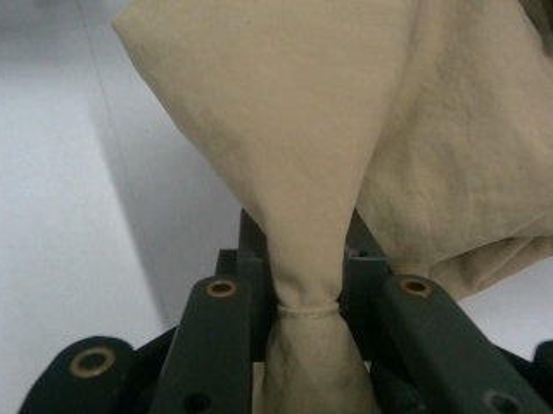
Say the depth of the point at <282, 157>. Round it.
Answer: 0.08 m
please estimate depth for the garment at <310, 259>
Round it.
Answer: 0.08 m
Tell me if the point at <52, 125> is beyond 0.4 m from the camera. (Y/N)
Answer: N
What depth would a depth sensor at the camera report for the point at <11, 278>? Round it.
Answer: 0.16 m
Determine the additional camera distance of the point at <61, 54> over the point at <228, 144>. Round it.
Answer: 0.14 m
